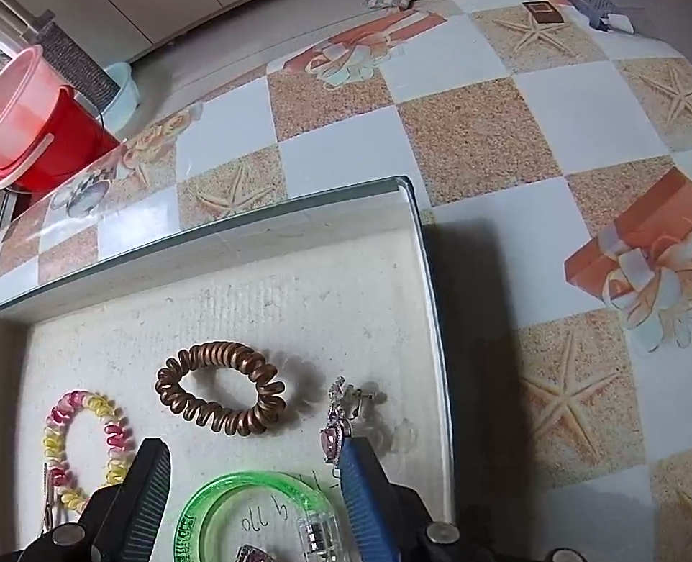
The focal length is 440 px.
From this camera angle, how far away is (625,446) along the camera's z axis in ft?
0.444

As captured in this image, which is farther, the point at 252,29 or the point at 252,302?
the point at 252,29

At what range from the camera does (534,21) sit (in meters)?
0.217

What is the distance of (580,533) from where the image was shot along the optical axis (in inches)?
5.05

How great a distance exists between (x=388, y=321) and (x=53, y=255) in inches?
9.39

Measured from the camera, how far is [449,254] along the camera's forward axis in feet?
0.609

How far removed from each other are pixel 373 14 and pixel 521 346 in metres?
1.264

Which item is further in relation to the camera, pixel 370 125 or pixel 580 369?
pixel 370 125

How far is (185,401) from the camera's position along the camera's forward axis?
17.1cm

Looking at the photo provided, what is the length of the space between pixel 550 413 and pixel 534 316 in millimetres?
38

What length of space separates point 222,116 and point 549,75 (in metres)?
0.192

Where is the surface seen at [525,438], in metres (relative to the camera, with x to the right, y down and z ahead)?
(0.070, 0.055, 0.149)

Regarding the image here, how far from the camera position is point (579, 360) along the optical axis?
0.153 meters

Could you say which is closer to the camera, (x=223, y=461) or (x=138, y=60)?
(x=223, y=461)

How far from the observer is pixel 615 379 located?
146 mm

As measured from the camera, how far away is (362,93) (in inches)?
8.93

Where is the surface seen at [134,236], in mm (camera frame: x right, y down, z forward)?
(-124, -29, 240)
